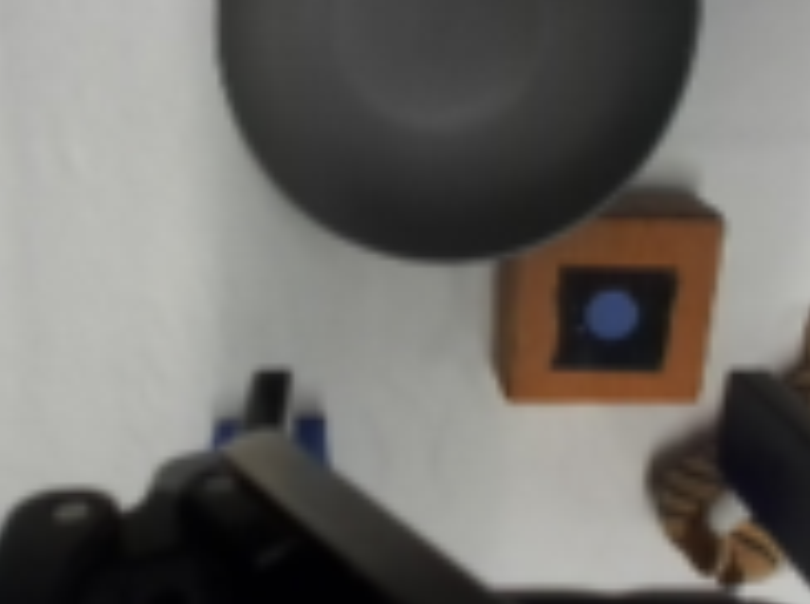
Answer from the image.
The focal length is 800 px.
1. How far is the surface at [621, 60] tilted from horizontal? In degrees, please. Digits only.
60
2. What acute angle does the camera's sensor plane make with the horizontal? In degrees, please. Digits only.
19
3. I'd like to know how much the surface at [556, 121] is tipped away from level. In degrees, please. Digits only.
49
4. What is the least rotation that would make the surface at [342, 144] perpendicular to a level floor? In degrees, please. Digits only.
38
